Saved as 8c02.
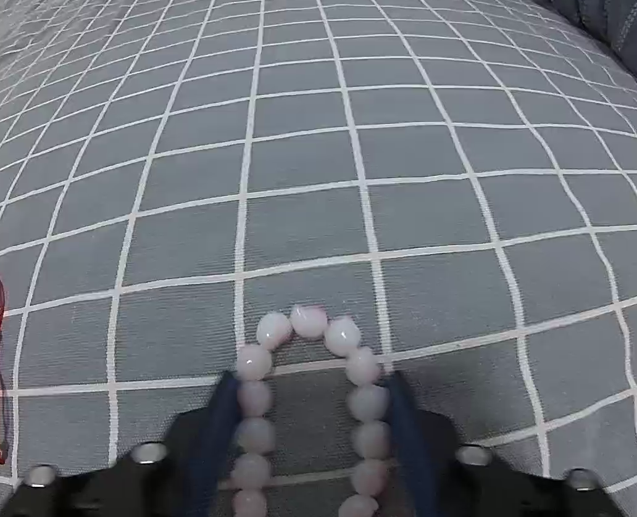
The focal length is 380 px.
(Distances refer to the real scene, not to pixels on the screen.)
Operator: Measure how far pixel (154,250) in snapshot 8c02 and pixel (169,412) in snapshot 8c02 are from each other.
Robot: 6.4 cm
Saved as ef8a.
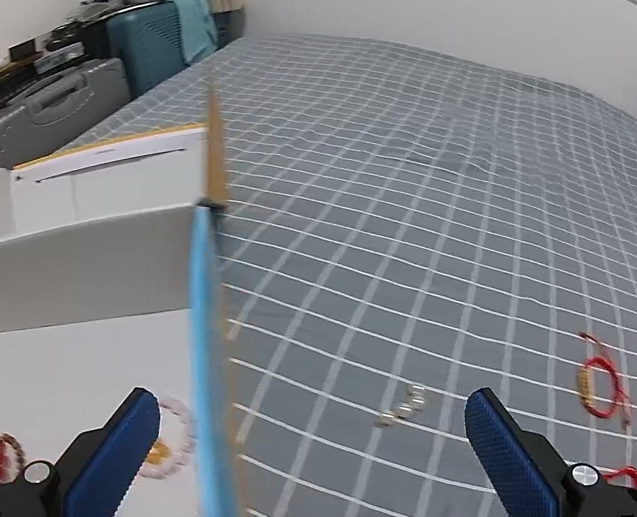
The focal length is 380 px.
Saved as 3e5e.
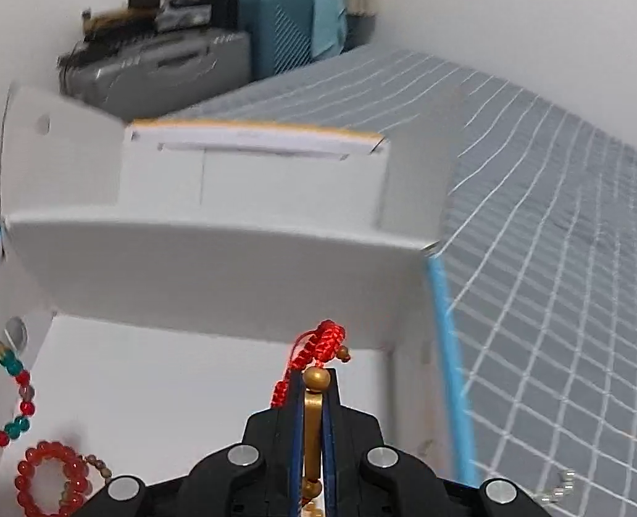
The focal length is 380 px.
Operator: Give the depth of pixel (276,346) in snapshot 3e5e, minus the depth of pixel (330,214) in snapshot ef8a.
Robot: -17.2 cm
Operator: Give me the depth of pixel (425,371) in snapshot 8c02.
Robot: 11.5 cm
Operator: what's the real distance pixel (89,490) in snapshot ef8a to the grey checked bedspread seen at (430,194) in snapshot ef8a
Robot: 53.7 cm
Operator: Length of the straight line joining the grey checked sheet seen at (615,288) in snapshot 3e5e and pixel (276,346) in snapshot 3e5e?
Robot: 49.2 cm
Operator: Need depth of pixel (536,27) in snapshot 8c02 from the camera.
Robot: 27.5 cm
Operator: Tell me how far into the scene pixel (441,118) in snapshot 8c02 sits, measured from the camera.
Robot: 17.8 cm
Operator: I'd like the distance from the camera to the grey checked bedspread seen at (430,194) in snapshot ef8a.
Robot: 53.2 cm
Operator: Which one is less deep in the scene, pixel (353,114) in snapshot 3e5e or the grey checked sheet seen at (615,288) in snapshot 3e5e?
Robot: the grey checked sheet seen at (615,288) in snapshot 3e5e
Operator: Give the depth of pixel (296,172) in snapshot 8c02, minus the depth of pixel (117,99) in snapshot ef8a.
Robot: -70.3 cm
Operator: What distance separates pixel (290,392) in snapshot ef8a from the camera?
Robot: 29.4 cm
